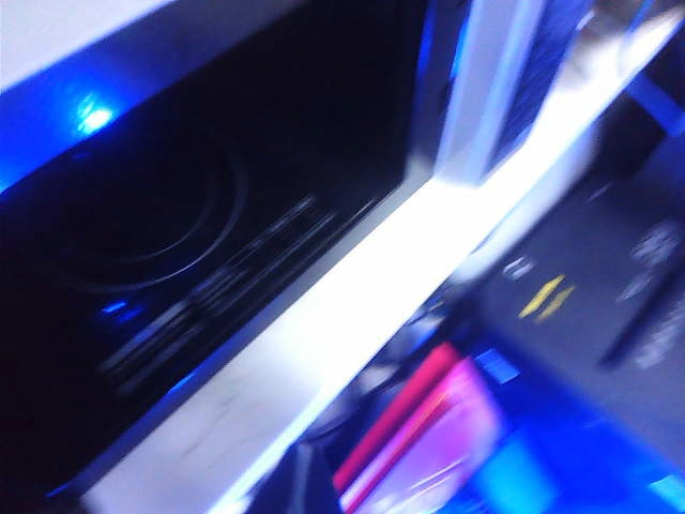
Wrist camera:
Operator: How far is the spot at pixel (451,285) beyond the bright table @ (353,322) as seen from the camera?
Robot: 354 millimeters
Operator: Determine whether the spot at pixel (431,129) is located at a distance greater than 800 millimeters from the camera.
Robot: No
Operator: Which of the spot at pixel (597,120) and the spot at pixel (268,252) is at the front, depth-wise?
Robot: The spot at pixel (268,252)
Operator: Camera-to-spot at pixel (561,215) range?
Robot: 701 millimeters
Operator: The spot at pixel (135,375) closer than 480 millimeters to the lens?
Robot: Yes
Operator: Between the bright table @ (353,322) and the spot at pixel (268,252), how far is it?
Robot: 92 millimeters
